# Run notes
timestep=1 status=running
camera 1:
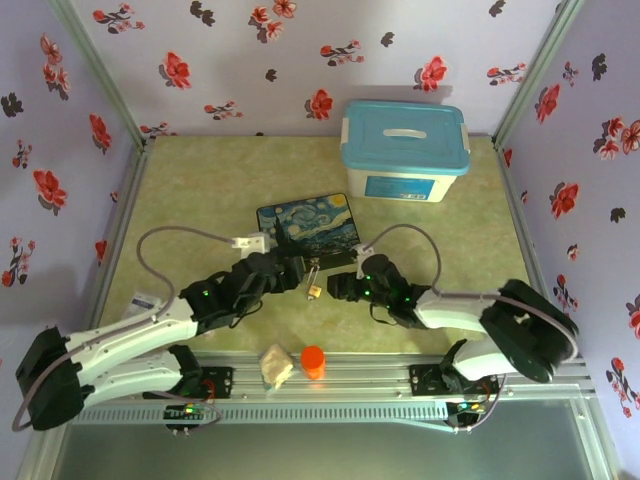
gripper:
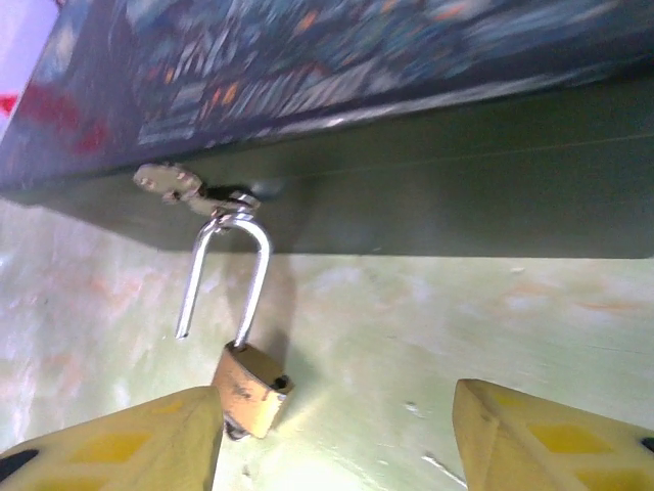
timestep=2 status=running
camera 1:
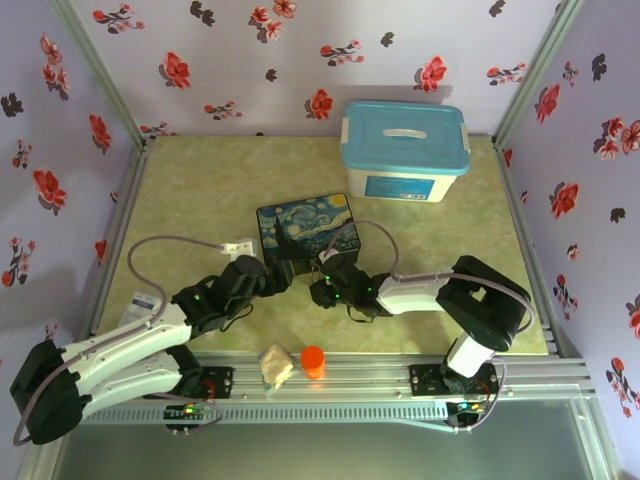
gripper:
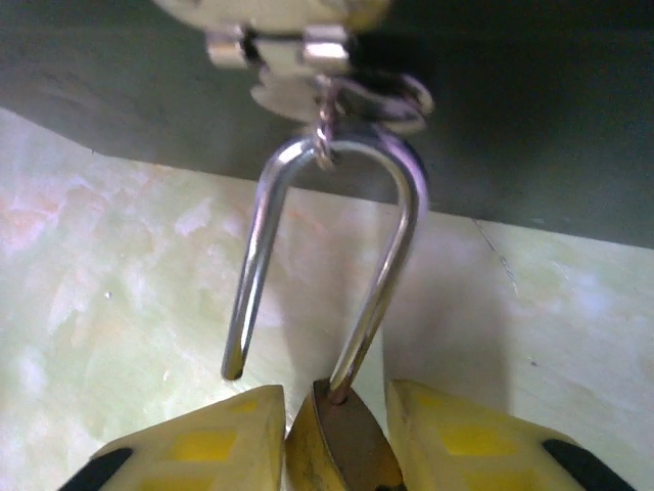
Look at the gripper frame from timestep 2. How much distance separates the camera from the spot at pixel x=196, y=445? 7.2 centimeters
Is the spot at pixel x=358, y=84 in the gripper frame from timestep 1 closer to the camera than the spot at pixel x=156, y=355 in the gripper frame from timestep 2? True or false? true
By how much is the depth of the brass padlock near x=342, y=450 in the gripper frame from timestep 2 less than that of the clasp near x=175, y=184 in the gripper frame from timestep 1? 3.3 centimeters
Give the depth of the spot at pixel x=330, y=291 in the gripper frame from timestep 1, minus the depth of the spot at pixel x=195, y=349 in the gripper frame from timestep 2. 4.6 centimeters
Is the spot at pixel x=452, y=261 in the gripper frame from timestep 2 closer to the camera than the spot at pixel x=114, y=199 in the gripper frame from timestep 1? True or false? true
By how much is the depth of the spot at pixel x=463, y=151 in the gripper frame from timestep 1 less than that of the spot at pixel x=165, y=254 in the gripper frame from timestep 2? 5.5 centimeters
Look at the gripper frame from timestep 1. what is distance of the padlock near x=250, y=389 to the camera 14.3 centimeters
